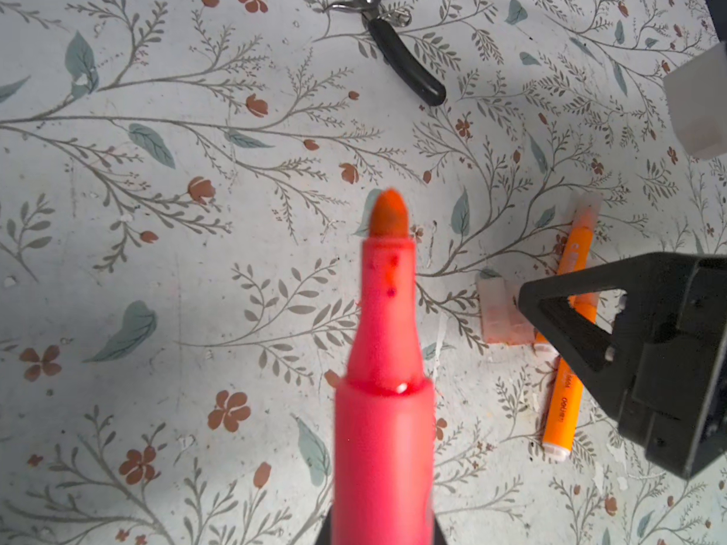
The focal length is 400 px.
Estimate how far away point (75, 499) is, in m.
0.140
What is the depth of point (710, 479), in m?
0.311
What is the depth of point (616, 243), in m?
0.318
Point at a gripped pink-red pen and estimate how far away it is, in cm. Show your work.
Pixel: (390, 540)
Opposite edges: (335, 418), (434, 420)
Size in the image = sqrt((434 - 335)^2 + (420 - 418)^2) = 99 px
Actual size: about 1.5 cm
Depth = focal length * actual size / size in the image = 400 * 1.5 / 99 = 6.1 cm
